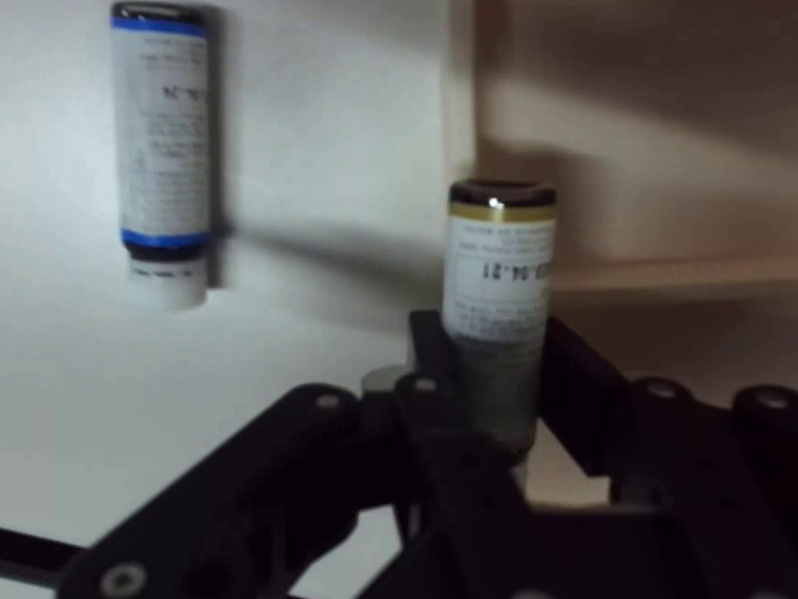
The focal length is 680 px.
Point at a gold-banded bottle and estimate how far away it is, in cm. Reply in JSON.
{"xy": [501, 269], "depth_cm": 14.3}
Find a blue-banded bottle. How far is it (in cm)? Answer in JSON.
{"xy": [160, 132], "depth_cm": 17.8}
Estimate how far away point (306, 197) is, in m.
0.20
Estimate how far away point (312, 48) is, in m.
0.19
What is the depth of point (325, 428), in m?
0.11
